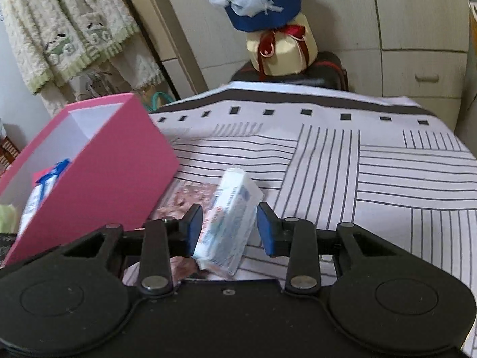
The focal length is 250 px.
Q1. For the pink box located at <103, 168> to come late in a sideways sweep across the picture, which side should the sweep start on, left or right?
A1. right

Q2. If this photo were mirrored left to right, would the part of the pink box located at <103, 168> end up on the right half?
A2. yes

